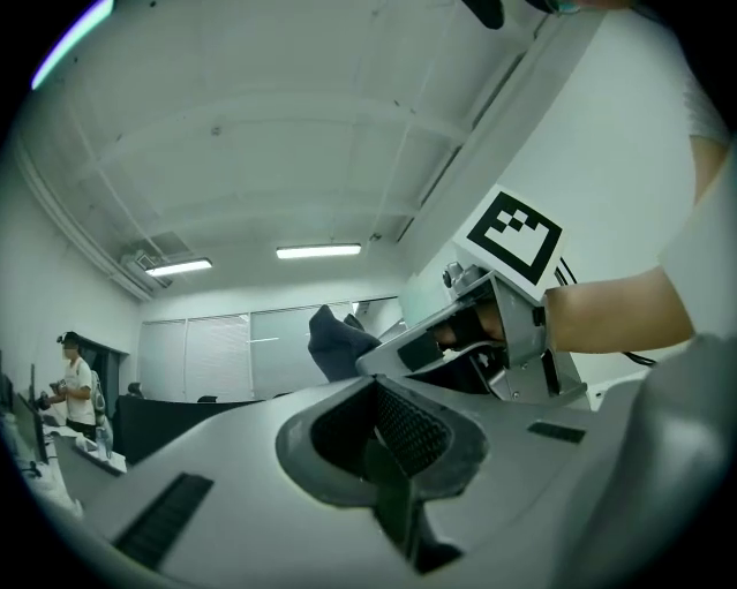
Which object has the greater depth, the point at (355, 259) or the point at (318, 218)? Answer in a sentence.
For the point at (355, 259) versus the point at (318, 218), the deeper object is the point at (355, 259).

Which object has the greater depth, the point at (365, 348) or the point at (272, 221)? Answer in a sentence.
For the point at (365, 348) versus the point at (272, 221), the deeper object is the point at (272, 221).

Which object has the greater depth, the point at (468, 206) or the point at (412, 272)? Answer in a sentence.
For the point at (468, 206) versus the point at (412, 272), the deeper object is the point at (412, 272).

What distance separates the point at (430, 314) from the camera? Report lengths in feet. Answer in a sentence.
The camera is separated from the point at (430, 314) by 9.1 ft.

